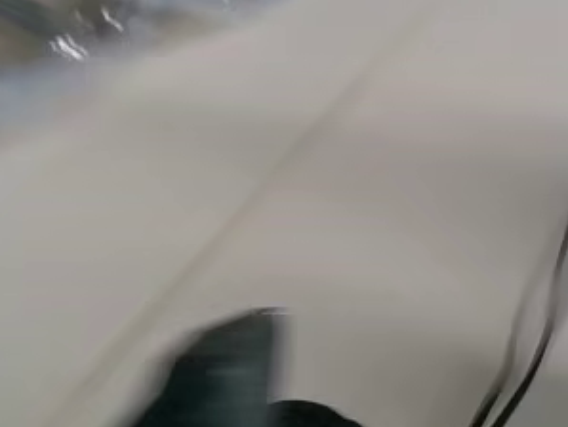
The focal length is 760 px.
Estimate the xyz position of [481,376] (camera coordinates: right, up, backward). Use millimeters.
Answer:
(56, -46, -206)

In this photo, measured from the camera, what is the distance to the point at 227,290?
0.830 feet

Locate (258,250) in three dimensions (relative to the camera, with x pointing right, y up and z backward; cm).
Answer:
(-0.8, -1.3, -27.1)

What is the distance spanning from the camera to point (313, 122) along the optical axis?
34.9 centimetres

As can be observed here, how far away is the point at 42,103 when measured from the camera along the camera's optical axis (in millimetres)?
361

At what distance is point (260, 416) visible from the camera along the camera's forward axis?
7.7 centimetres

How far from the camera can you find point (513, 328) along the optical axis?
22.7 centimetres

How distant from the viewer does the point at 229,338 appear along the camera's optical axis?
88mm

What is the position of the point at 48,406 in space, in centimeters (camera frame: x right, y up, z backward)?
(-6.4, -5.3, -21.3)

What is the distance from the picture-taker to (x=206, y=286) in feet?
0.838

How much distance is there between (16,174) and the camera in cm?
31.3

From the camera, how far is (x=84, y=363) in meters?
0.227

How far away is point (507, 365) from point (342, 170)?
0.127 meters
